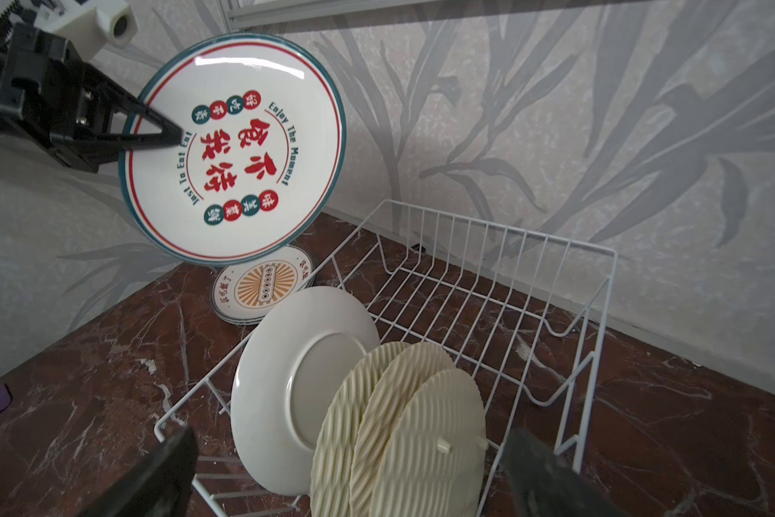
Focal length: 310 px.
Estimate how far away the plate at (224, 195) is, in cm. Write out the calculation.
True size ≈ 20.1 cm
Edges: (197, 263), (271, 36)
Apparent size = √((271 − 197)² + (263 − 36)²) = 239 px
Distance from the camera = focal length × true size ÷ apparent size = 310 × 20.1 ÷ 239 = 26.1 cm
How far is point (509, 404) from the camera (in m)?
0.384
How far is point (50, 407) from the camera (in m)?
0.491
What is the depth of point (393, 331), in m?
0.488
